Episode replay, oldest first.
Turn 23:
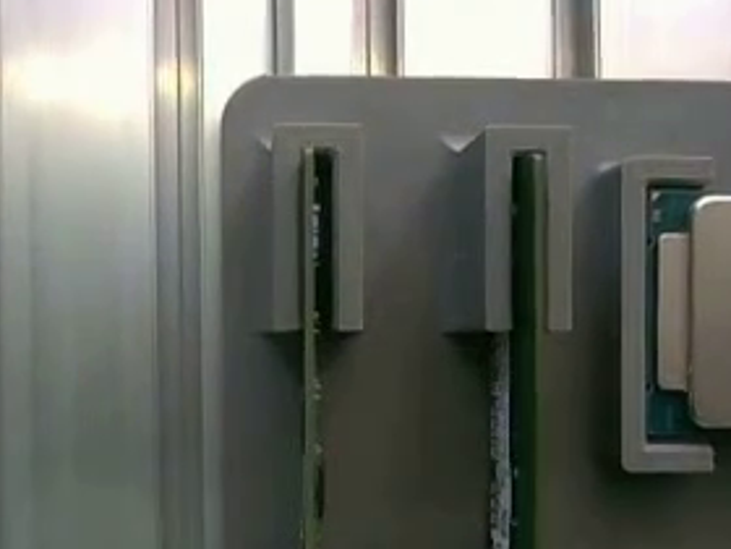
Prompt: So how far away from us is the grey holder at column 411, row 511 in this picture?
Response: 7.7 inches.

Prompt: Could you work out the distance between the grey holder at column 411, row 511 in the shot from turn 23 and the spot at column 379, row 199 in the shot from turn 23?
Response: 2.4 inches.

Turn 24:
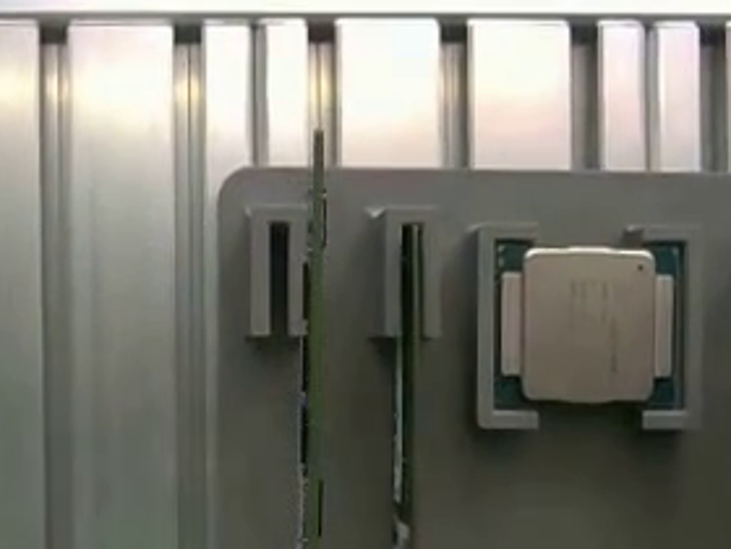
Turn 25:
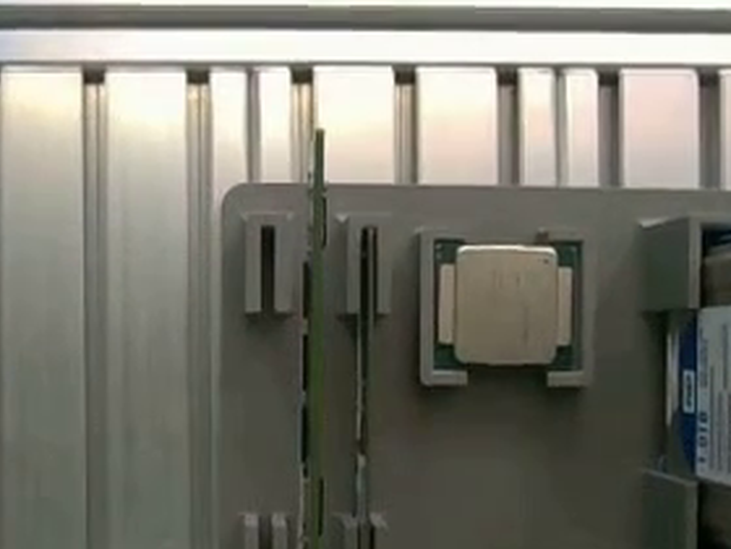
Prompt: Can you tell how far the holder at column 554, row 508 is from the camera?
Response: 15.5 inches.

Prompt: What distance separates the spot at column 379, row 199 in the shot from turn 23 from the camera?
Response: 7.9 inches.

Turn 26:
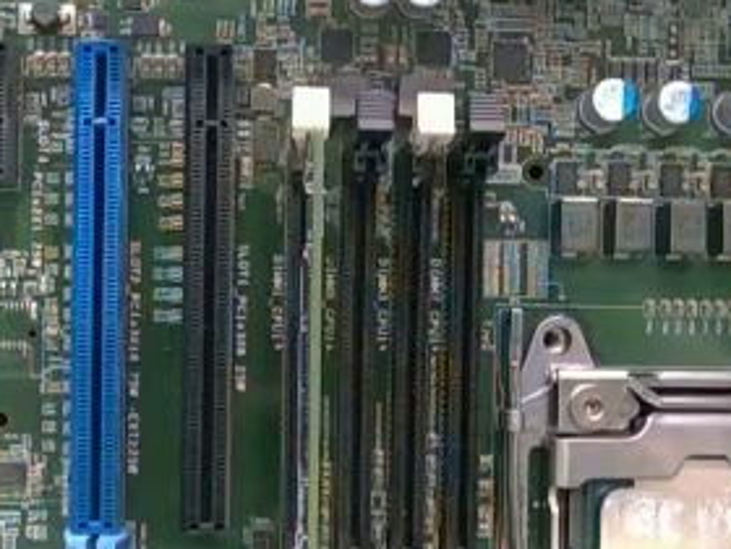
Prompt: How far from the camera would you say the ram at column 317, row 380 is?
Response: 7.7 inches.

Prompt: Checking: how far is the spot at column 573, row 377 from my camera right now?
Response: 7.9 inches.

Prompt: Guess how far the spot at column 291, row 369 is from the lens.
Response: 7.8 inches.

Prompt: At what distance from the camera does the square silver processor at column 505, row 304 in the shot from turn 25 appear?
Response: 15.1 inches.

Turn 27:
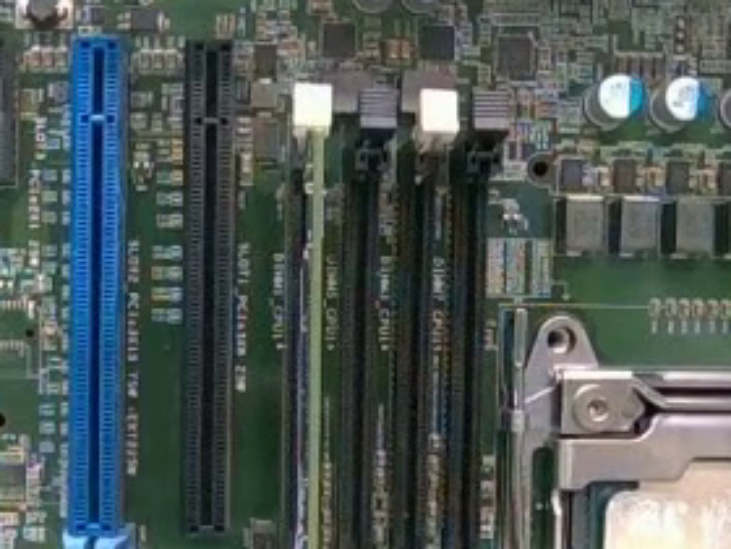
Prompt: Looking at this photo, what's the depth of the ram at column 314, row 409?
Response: 7.5 inches.

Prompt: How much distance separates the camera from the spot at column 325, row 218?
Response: 7.7 inches.

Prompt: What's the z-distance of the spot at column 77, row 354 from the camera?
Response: 7.3 inches.

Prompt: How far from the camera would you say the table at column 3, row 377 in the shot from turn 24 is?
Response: 11.6 inches.

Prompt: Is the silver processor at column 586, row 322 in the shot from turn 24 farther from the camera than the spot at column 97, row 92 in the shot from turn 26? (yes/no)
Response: Yes.

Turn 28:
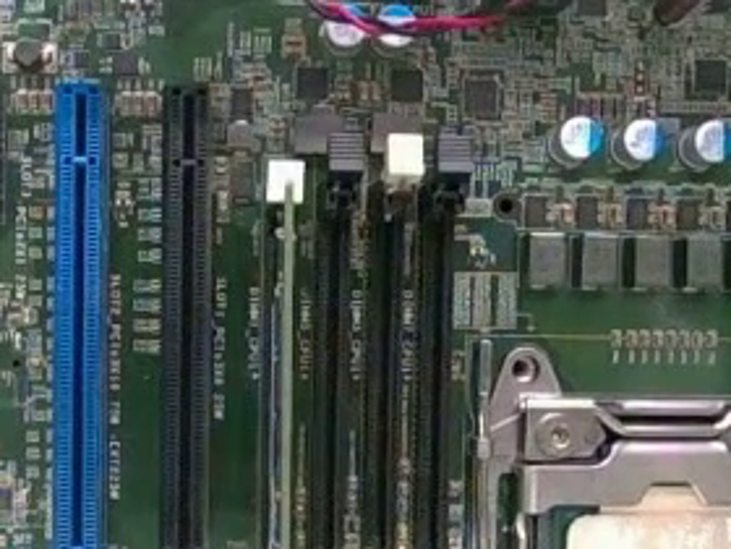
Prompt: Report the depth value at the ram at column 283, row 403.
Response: 8.0 inches.

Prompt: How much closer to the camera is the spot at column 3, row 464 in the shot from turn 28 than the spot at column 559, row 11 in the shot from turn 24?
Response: 5.1 inches.

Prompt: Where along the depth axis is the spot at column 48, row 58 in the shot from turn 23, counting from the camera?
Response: 8.0 inches.

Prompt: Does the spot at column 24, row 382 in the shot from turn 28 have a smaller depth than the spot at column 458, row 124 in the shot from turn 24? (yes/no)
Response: Yes.

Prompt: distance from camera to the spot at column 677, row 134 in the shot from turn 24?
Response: 12.9 inches.

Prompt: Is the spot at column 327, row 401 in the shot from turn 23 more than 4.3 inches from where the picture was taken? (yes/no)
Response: Yes.

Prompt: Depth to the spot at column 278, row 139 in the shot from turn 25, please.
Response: 15.7 inches.

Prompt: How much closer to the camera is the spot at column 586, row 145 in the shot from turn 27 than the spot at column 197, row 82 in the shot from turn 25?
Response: 7.8 inches.

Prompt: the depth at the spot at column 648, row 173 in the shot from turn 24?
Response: 12.5 inches.

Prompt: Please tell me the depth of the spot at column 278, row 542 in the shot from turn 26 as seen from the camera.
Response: 7.7 inches.

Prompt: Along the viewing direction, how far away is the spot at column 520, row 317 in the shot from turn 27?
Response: 7.8 inches.

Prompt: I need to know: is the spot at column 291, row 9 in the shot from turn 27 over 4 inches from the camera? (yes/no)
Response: Yes.

